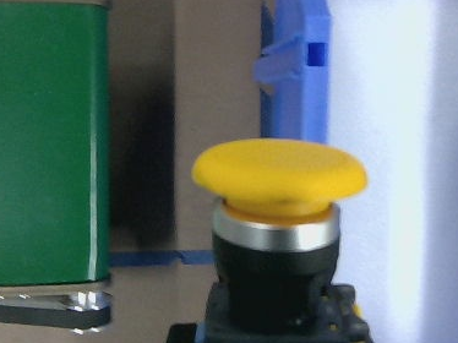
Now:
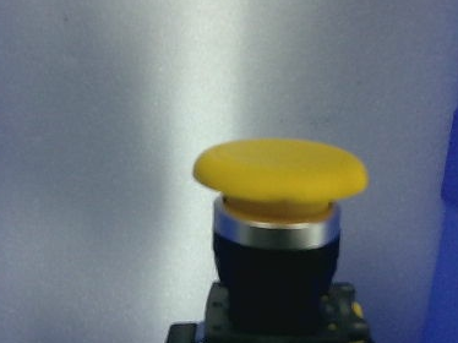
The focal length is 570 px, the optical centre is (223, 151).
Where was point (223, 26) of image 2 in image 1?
[413, 159]
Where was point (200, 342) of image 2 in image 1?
on the gripper
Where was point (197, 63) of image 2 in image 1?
[401, 180]
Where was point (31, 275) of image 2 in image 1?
hidden
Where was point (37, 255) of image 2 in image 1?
hidden
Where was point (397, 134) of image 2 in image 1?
out of view
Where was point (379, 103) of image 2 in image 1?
out of view
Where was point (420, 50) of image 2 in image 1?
out of view
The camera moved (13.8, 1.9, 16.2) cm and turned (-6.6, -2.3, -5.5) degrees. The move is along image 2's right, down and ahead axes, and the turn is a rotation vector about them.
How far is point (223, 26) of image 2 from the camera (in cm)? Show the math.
In image 1: (413, 159)
Lens distortion: small
Without the rotation = (413, 159) rotated by (6.6, 2.3, 5.5) degrees = (441, 113)
Shift in x = 441 − 223 = 218 px
Pixels from centre = 441 − 223 = 218 px
Depth = (focal length × move right − pixels from centre × move ahead) / shift = (570 × 13.8 − 218 × 16.2) / 218 = (7866 − 3531.6) / 218 = 4334.4 / 218 = 19.9 cm
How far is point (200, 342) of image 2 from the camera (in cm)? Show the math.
In image 1: it moves with the camera, so can't triangulate
Depth ≈ 13.3 cm
